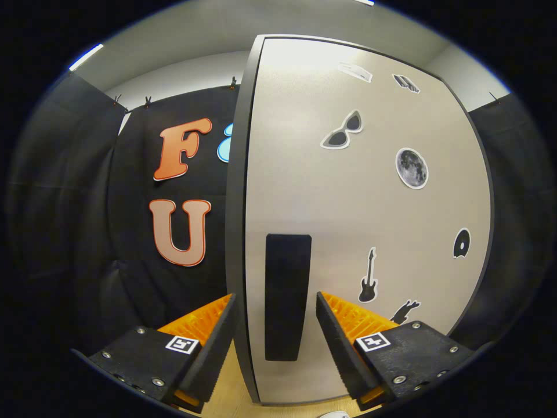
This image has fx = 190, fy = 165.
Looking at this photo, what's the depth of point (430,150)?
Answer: 16.6 cm
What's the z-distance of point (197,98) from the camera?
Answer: 74.1 cm
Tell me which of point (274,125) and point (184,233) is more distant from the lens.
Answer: point (184,233)
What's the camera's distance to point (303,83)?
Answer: 17.9 cm
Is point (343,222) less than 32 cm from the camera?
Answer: yes
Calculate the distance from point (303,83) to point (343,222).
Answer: 18.9 cm
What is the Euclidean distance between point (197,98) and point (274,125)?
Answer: 88.6 cm
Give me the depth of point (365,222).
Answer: 15.8 cm
